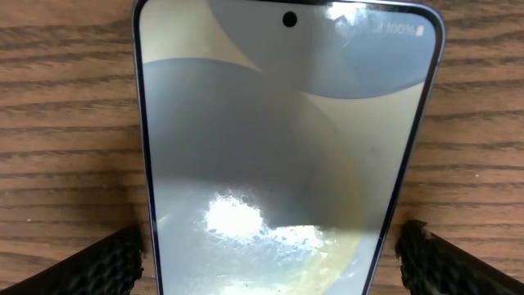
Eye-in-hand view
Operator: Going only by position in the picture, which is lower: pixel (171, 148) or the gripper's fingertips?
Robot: the gripper's fingertips
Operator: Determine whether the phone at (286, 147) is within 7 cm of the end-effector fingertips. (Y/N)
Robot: Y
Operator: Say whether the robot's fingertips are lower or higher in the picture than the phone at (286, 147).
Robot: lower
